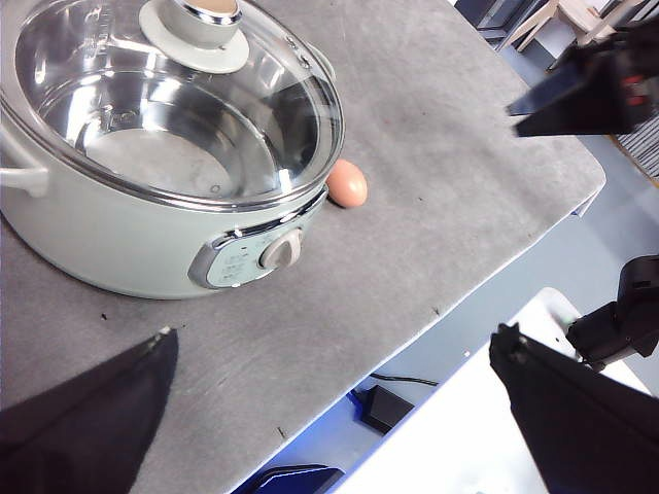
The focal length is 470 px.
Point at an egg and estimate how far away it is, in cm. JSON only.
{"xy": [349, 183], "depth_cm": 51.6}
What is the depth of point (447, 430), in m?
0.435
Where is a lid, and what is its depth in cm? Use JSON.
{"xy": [175, 103], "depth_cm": 43.8}
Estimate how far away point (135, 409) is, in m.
0.106
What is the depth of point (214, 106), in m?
0.440
